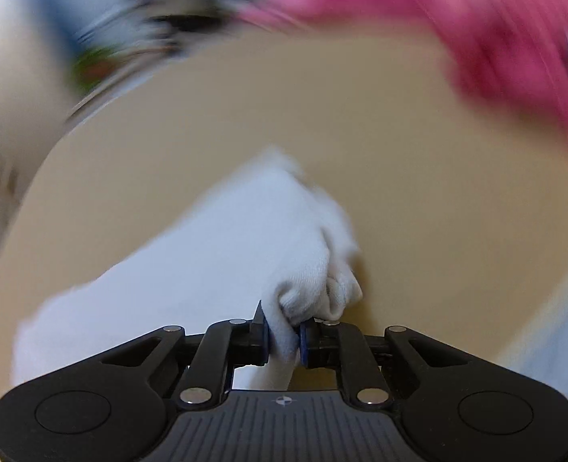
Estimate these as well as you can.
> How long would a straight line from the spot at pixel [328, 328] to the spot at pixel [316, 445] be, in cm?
5.6 cm.
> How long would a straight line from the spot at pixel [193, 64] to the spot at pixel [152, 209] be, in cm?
96.7 cm.
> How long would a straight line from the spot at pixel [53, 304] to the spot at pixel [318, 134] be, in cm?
49.2 cm.
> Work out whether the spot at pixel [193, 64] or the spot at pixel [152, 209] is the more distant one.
The spot at pixel [193, 64].
